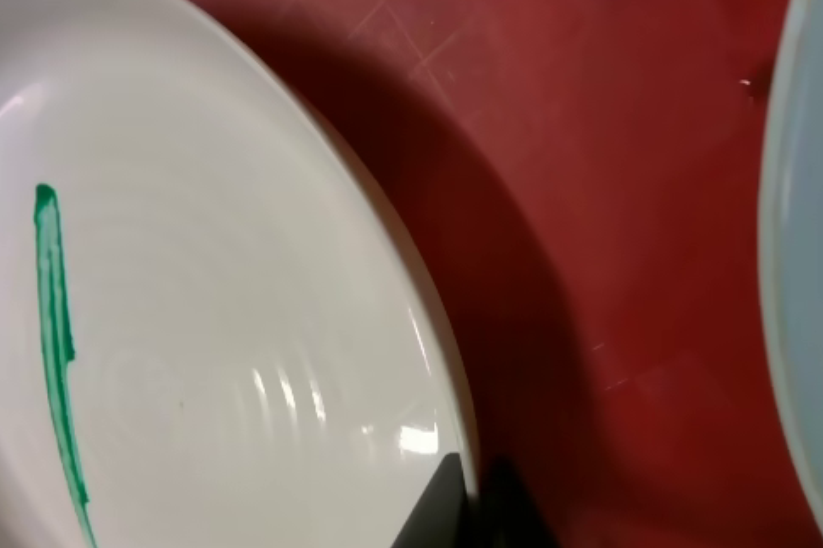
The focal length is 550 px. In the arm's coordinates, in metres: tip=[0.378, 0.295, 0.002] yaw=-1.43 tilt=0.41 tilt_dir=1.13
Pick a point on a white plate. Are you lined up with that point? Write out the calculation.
White plate: pixel (195, 316)
Where the gripper would land: (494, 452)
Gap right in the picture ≈ -0.065 m
Gap up in the picture ≈ 0.021 m
Picture right, in the arm's axes = (cos(yaw), sin(yaw)) = (cos(-1.43), sin(-1.43)) = (0.140, -0.990)
Picture up, in the arm's axes = (-sin(yaw), cos(yaw)) = (0.990, 0.140)
Move = gap right · picture right + gap up · picture up = -0.065 · (0.140, -0.990) + 0.021 · (0.990, 0.140) = (0.012, 0.067) m
Goal = tip + move = (0.378, 0.295) + (0.012, 0.067) = (0.390, 0.362) m
Distance to move = √(0.012² + 0.067²) = 0.068 m
Lined up (within 0.02 m)? 0.068 ≥ 0.02, so no
